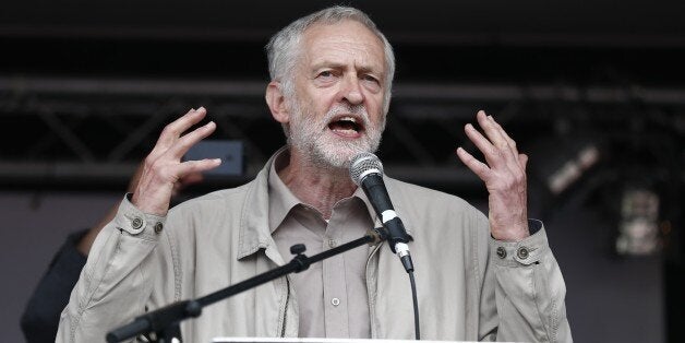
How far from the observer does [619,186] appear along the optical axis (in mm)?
13391

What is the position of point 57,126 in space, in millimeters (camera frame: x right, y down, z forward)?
(-1672, -265, 13539)

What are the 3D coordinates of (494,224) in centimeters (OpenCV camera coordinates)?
(36, 12, 545)

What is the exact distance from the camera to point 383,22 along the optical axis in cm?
1312

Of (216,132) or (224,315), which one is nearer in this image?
(224,315)

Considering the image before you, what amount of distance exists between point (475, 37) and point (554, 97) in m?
0.78

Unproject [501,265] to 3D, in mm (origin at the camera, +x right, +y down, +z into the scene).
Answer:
(375, 223, 5461)

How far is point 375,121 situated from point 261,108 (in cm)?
724

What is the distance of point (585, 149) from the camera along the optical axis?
12.7 meters

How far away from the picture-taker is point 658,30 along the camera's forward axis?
13.4 metres

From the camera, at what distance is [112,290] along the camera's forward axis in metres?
5.32

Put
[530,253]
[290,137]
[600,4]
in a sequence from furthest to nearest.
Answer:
[600,4] > [290,137] > [530,253]

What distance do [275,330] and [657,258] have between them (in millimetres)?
9273

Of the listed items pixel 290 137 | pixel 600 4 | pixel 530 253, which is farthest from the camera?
pixel 600 4

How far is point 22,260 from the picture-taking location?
13.8m

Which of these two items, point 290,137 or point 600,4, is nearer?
point 290,137

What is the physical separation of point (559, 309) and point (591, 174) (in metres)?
7.53

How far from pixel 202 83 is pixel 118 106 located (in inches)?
24.7

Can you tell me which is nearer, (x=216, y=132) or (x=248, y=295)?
(x=248, y=295)

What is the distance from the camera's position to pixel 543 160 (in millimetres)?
13016

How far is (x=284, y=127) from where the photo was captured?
676 centimetres

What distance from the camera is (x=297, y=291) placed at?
18.9ft

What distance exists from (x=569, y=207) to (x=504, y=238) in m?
8.13
